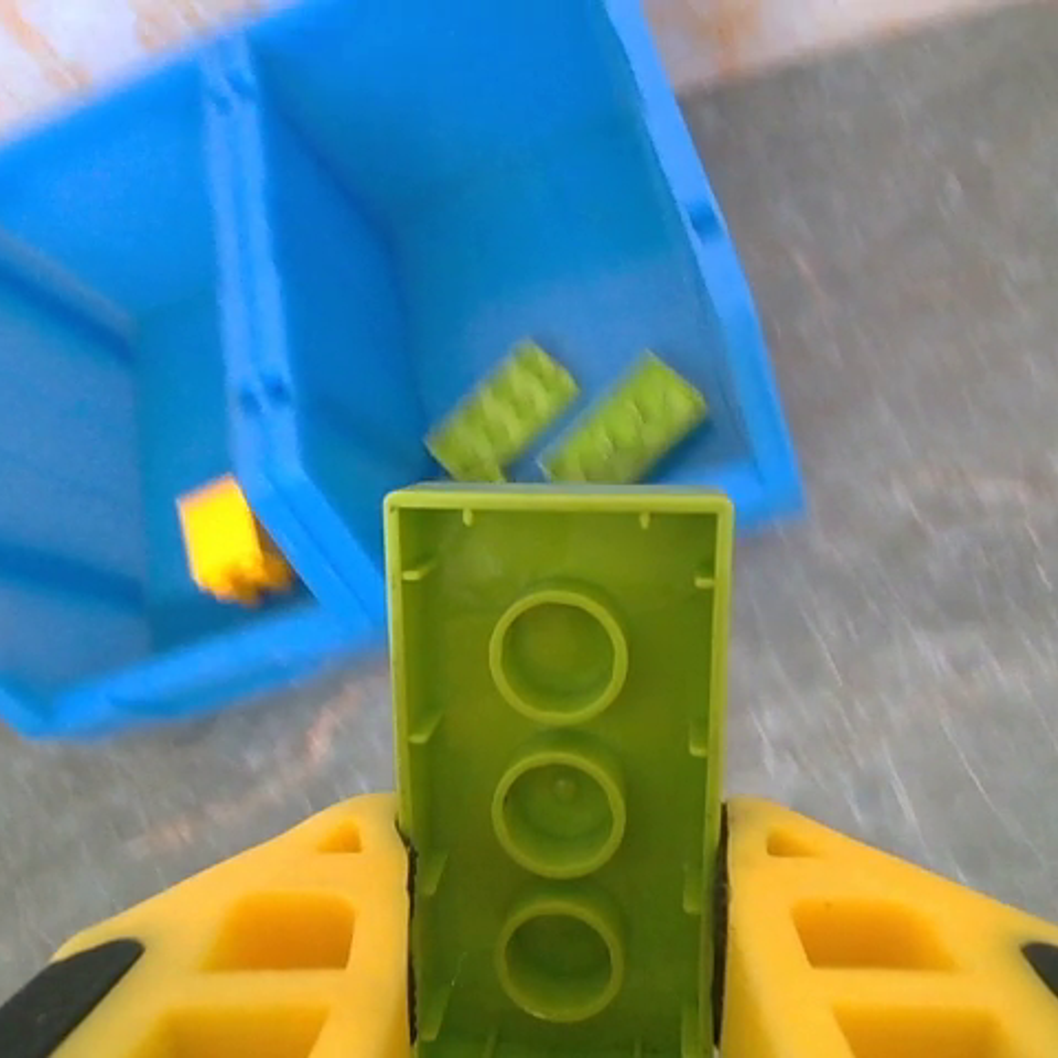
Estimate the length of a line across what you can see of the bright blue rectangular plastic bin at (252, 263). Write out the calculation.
Real size ≈ 24.3 cm
Edges: (184, 56), (380, 639)
Size in pixels = sqrt((380 - 184)^2 + (639 - 56)^2) = 615 px
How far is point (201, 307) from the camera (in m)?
0.44
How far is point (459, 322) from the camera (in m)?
0.39
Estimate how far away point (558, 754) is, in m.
0.08
